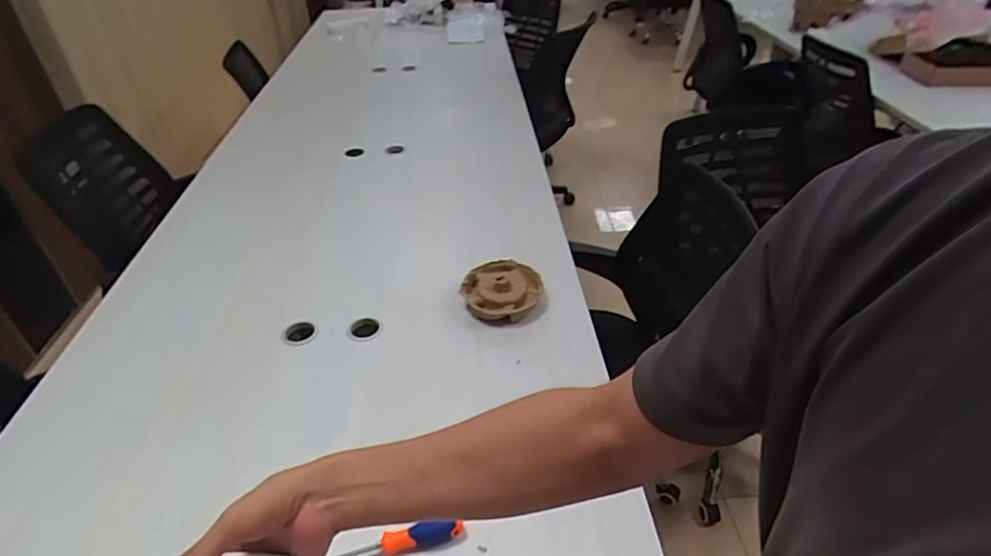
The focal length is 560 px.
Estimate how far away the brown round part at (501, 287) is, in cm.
111.4
